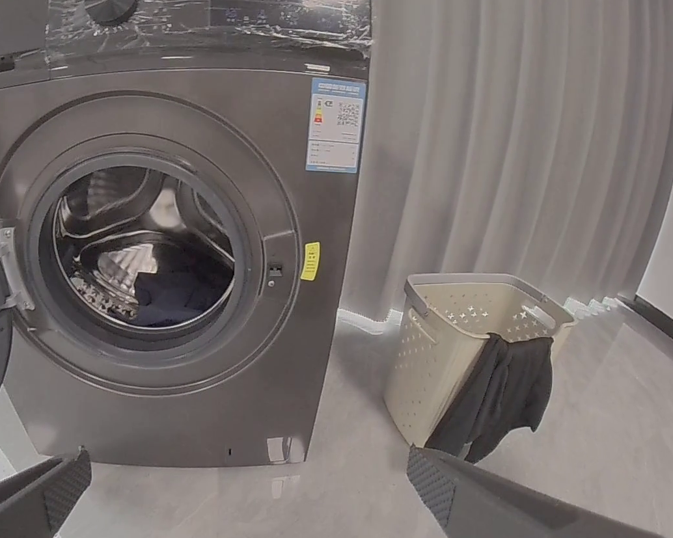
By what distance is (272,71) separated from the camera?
34.9cm

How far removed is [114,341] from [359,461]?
0.585 meters

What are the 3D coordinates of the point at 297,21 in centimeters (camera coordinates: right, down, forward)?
(-2.9, -27.4, 32.9)

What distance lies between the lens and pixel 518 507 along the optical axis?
0.062 metres

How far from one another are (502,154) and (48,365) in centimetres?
140.3

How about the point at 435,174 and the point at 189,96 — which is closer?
the point at 189,96

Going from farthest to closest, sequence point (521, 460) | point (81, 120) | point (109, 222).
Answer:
point (521, 460), point (109, 222), point (81, 120)

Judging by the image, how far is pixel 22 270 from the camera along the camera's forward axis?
13.53 inches

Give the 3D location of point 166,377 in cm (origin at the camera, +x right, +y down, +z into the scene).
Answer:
(-26.7, 17.8, 48.0)

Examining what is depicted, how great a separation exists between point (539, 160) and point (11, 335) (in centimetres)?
159.4

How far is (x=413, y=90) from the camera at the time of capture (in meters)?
0.958

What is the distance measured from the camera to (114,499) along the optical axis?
1.561 ft

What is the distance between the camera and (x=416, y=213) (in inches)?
44.53

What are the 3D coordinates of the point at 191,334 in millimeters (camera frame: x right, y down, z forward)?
(-225, 104, 491)

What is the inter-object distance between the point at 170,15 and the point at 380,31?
32.82 inches

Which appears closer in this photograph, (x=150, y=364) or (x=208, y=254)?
(x=150, y=364)

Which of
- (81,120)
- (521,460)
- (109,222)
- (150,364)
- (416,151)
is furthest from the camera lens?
(416,151)

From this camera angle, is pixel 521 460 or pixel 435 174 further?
pixel 435 174

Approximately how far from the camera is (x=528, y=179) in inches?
49.20

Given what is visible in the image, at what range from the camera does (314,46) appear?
0.346m

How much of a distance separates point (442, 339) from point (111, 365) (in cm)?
60.0

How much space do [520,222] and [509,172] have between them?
0.755ft

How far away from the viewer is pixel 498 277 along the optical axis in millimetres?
917
